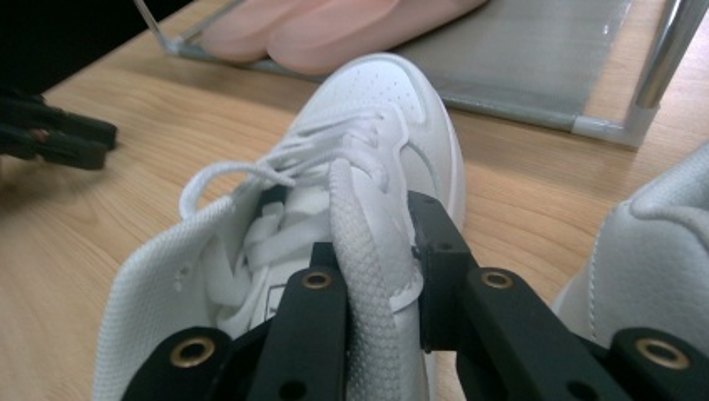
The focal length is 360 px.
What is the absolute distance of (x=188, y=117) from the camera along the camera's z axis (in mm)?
335

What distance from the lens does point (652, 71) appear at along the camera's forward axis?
0.575ft

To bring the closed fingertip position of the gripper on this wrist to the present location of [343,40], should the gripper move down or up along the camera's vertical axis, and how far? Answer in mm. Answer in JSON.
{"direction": "up", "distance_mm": 136}

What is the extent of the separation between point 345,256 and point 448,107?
8.38 inches

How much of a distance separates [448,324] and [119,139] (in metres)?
0.364

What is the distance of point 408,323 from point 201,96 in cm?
34.8

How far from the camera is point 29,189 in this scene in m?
0.316

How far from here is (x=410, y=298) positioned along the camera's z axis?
0.076 meters

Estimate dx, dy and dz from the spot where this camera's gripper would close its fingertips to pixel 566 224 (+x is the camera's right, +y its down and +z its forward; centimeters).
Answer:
(10.0, 0.6, 7.3)

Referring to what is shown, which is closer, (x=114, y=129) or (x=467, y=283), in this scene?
(x=467, y=283)

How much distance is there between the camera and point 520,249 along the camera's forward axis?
182mm

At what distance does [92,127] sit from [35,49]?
81.9 cm

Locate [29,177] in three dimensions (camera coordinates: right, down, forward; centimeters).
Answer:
(-29.6, -2.0, 33.0)

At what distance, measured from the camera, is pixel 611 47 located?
0.267 metres

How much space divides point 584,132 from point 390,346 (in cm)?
20.8

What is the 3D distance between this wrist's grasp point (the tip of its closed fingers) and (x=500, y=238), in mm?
103

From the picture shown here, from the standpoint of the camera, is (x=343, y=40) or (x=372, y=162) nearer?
(x=372, y=162)

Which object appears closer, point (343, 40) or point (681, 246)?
point (681, 246)

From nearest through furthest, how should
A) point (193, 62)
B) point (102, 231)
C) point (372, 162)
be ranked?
point (372, 162) → point (102, 231) → point (193, 62)

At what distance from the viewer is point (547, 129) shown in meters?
0.229

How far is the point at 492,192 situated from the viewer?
20.8cm

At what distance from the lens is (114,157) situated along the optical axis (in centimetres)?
31.9

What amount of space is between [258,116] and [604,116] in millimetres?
254

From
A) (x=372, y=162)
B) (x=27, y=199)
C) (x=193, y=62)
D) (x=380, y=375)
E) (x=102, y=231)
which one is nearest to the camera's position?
(x=380, y=375)

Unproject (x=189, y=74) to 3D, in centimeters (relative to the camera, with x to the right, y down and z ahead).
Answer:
(-17.8, -13.6, 39.3)

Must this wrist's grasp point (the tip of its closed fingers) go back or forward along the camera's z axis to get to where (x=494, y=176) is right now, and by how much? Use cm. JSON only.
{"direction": "forward", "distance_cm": 10.2}

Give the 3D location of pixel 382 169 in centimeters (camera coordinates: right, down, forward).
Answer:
(0.9, -0.9, 10.8)
